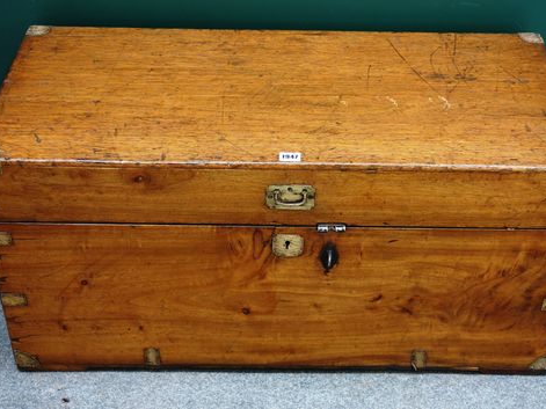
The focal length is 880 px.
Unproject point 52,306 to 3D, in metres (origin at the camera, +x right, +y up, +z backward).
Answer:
(-0.41, -0.19, -1.66)

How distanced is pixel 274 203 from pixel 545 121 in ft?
1.68

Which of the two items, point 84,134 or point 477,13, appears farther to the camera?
point 477,13

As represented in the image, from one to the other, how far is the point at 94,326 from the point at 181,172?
1.32 ft

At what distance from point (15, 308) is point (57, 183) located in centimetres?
31

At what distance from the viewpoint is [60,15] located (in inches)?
75.1

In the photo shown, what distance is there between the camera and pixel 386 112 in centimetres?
159

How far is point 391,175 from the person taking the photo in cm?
147

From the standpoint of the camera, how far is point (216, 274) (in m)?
1.62

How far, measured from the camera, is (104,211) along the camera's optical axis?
153 centimetres

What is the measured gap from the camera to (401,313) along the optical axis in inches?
65.5

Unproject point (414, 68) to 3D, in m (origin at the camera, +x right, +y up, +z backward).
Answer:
(0.27, 0.26, -1.71)

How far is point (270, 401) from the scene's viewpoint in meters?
1.72

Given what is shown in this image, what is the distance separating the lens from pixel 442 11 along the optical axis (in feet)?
6.21

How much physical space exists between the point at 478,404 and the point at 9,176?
3.19 ft

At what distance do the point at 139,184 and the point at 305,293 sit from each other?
378mm

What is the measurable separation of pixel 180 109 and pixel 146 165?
0.55ft

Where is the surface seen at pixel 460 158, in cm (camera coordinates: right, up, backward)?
(32, 8, -148)

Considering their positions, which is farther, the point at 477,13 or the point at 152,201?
the point at 477,13

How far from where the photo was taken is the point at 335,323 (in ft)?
5.53
